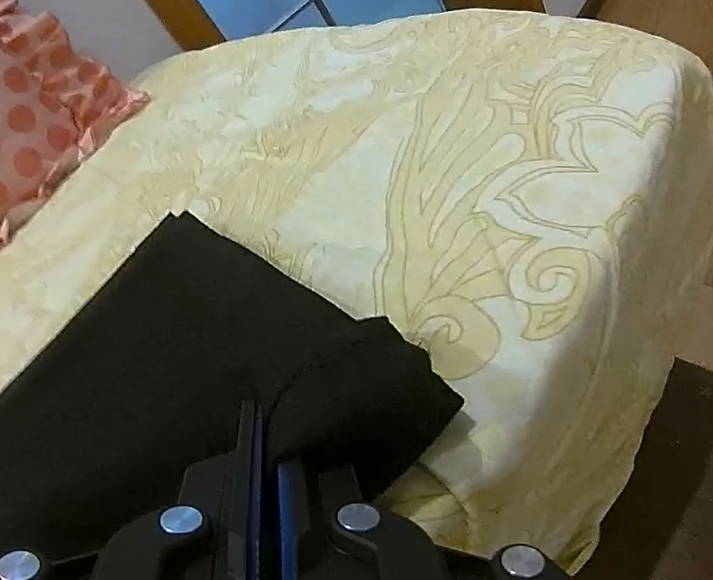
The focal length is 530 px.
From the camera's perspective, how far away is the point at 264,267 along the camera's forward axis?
17.4 cm

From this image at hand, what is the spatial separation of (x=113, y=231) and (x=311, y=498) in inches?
9.53

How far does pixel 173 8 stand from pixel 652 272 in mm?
679

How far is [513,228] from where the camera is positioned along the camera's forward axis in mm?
156

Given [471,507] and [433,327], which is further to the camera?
[433,327]

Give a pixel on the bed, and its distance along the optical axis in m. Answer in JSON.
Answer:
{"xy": [482, 171], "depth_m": 0.178}

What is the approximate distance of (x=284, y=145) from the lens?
249 millimetres

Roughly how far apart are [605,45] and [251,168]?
17.8cm

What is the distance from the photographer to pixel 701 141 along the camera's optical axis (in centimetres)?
18.7

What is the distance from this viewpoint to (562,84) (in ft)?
0.622

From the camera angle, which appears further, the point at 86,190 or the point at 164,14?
the point at 164,14

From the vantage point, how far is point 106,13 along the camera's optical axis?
1.807ft

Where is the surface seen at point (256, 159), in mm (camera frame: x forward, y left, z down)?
(256, 49, -66)

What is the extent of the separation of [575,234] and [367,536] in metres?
0.109

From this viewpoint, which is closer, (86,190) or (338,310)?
(338,310)

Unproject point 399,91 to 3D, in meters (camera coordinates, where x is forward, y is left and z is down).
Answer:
(0.238, -0.023, -0.093)

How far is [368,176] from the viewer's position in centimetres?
20.4

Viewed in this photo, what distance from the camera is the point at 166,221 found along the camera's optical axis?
0.721 ft
